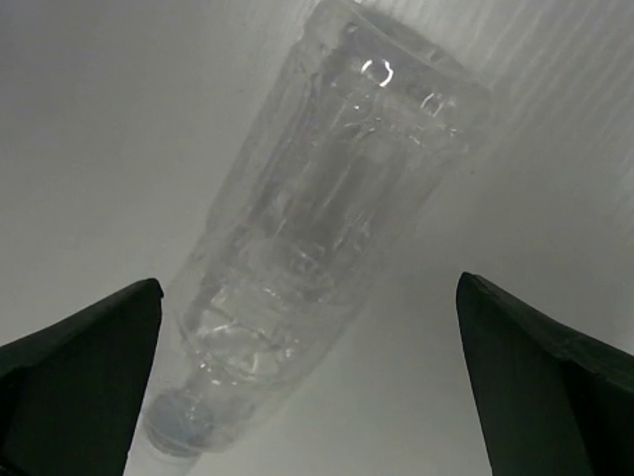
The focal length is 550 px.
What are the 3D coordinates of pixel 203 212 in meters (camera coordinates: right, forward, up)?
(-0.049, 0.239, 0.011)

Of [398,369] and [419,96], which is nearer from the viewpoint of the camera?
[419,96]

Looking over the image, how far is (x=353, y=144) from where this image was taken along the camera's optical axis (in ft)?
0.688

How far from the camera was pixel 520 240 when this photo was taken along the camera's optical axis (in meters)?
0.213

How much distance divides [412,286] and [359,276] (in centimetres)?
2.2

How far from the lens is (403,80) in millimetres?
199

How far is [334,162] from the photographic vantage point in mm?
213

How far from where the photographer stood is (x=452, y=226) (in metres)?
0.217

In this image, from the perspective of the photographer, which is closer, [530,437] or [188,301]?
[530,437]

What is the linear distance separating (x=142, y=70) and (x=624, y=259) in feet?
0.676

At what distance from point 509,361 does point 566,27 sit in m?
0.131

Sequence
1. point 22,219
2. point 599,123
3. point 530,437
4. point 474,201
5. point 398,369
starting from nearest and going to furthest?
point 530,437
point 599,123
point 474,201
point 398,369
point 22,219

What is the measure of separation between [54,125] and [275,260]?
0.385 ft

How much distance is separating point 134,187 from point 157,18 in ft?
0.240

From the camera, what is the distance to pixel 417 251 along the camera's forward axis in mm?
224

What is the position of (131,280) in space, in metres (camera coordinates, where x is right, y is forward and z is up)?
(-0.088, 0.263, -0.020)

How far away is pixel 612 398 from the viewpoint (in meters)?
0.071

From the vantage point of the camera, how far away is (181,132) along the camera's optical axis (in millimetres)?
231

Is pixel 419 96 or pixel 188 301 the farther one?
pixel 188 301

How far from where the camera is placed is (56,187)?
0.256 metres

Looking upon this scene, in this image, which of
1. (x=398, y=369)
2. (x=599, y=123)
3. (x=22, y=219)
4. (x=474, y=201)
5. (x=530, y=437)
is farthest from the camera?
(x=22, y=219)

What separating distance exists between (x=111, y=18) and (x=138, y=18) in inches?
0.47

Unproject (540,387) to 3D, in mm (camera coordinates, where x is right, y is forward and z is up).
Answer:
(38, 94, -26)
